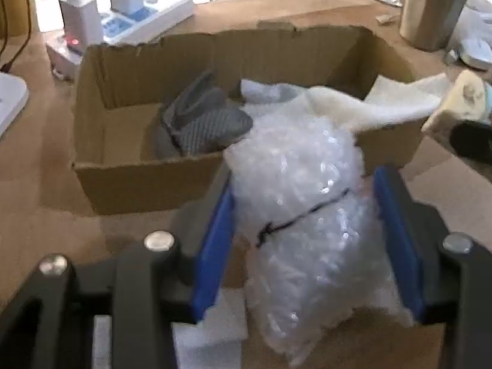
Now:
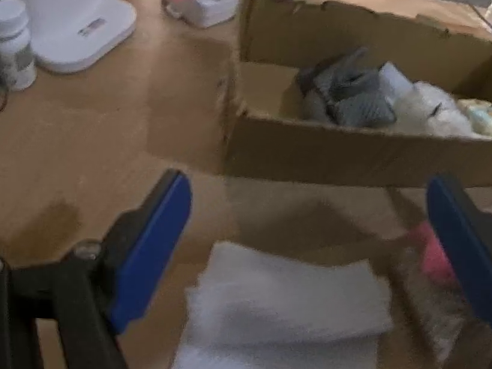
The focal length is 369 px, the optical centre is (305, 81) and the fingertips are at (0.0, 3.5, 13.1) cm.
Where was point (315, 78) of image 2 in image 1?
[165, 111]
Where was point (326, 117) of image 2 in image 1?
[172, 147]
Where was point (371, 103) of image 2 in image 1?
[208, 124]
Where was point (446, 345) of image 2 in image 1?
[295, 353]
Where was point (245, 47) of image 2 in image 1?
[104, 99]
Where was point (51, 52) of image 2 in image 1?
out of view
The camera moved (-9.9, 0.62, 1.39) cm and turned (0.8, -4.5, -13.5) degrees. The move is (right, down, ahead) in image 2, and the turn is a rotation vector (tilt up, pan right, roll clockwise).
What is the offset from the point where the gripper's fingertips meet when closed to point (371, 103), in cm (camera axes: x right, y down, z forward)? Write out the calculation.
Same point in image 1: (208, 124)
Lens distortion: small
Corrected for the turn = (208, 124) rotated by (-0.8, 4.5, 13.5) degrees = (230, 108)
Parallax in x = 230 - 371 = -141 px
Pixels from centre = 230 - 305 = -75 px
Depth = (focal length * move right - pixels from centre * move ahead) / parallax = (369 * (-9.9) - (-75) * 1.39) / (-141) = (-3653.1 - (-104.25)) / (-141) = -3548.85 / (-141) = 25.2 cm
Right of the camera = (x - centre x) * depth / focal length = (371 - 305) * 25.2 / 369 = 4.5 cm
Down from the camera = (y - centre y) * depth / focal length = (103 - 81) * 25.2 / 369 = 1.5 cm
From the fingertips = (right, down, depth) - fingertips = (4.5, 1.5, 25.2) - (0.0, 3.5, 13.1) = (4.5, -2.0, 12.1) cm
Between the fingers? no
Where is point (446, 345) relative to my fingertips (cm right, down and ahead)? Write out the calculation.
Same point in image 1: (295, 353)
Lens distortion: too large to triangulate
Depth: about 14.5 cm
Right of the camera: about 7.4 cm
Down from the camera: about 13.7 cm
From the fingertips = (right, down, depth) - fingertips = (7.4, 13.7, 14.5) - (0.0, 3.5, 13.1) = (7.4, 10.2, 1.4) cm
Between the fingers? no
